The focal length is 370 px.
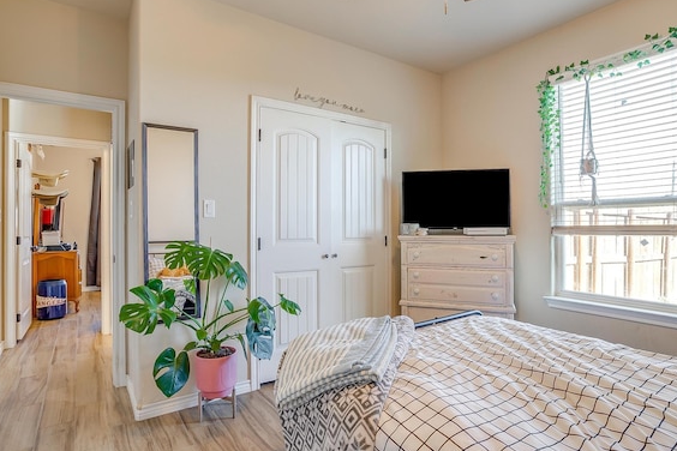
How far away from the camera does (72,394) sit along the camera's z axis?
2.58m

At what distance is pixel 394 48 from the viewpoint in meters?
3.35

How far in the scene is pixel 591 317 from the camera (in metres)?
2.77

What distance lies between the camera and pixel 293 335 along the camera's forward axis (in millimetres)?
2912

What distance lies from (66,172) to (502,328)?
722cm

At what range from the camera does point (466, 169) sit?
357 cm

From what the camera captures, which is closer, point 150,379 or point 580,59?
point 150,379

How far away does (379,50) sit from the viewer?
11.1ft

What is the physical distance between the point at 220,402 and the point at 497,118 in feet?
10.8

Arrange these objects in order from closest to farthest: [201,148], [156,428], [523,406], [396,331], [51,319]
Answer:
[523,406], [396,331], [156,428], [201,148], [51,319]

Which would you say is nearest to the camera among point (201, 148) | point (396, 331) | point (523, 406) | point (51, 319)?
point (523, 406)

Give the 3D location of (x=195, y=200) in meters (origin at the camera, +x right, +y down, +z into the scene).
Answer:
(-0.98, -0.17, 2.47)

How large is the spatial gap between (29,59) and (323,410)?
292cm

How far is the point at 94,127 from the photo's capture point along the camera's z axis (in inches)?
151

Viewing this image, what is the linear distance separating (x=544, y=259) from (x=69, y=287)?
6006 millimetres

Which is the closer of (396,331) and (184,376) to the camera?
(396,331)

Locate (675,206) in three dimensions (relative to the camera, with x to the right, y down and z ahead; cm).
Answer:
(214, -12, 243)

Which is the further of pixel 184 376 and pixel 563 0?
pixel 563 0

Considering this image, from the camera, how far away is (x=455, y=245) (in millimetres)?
3050

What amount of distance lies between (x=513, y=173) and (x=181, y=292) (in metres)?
2.87

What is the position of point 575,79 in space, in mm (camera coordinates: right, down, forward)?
(1797, -1107, 2883)

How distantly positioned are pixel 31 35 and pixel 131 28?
24.4 inches

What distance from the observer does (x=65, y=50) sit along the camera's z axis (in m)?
2.54
